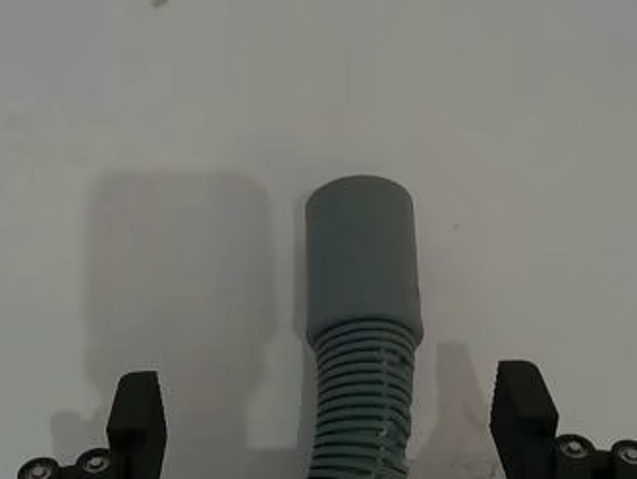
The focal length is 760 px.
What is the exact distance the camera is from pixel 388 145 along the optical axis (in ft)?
0.729

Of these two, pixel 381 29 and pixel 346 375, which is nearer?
pixel 346 375

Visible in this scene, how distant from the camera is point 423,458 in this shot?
0.595 feet

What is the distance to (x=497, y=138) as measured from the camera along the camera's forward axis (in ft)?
0.743

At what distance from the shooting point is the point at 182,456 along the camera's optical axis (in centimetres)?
17.7

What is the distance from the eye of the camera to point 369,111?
22.8 cm

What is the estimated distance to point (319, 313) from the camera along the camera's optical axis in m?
0.166

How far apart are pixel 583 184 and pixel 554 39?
0.173 ft

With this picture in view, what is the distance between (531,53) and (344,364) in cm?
13.0

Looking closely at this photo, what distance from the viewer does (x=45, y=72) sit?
0.225 m

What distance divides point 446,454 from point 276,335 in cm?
5.2

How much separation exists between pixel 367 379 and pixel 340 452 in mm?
17

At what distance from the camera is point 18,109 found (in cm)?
21.9

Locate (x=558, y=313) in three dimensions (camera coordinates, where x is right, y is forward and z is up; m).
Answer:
(0.064, 0.202, -0.020)

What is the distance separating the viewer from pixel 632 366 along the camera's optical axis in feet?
0.645

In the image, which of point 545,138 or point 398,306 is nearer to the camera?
point 398,306

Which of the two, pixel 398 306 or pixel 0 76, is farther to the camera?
pixel 0 76

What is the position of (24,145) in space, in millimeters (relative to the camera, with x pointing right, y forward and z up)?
(-82, 213, 26)

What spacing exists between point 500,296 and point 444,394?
0.106ft

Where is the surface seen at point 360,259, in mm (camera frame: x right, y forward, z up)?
(9, 169, -5)

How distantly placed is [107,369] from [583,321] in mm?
124
